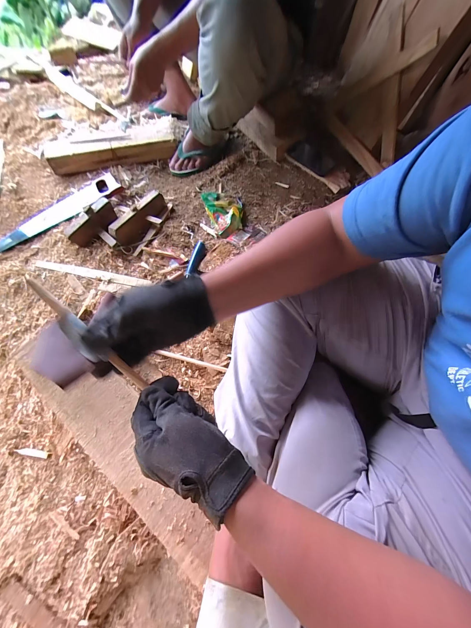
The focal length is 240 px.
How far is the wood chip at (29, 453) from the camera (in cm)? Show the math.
Endpoints: (14, 449), (48, 456)
Physical size ≈ 7.2 cm
Size in the image = √((48 - 14)² + (456 - 449)²) = 35 px
Depth = focal length · physical size / size in the image = 240 · 7.2 / 35 = 49.4 cm
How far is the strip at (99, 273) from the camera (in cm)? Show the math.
Endpoints: (35, 262), (149, 284)
Physical size ≈ 30.7 cm
Size in the image = √((149 - 35)² + (284 - 262)²) = 116 px
Depth = focal length · physical size / size in the image = 240 · 30.7 / 116 = 63.5 cm
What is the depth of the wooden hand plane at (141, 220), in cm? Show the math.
Endpoints: (110, 246), (165, 201)
Physical size ≈ 20.2 cm
Size in the image = √((165 - 110)² + (246 - 201)²) = 71 px
Depth = focal length · physical size / size in the image = 240 · 20.2 / 71 = 68.3 cm
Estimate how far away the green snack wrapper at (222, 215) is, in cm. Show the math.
Endpoints: (222, 193), (222, 238)
Physical size ≈ 13.1 cm
Size in the image = 238 - 193 = 45 px
Depth = focal length · physical size / size in the image = 240 · 13.1 / 45 = 69.9 cm
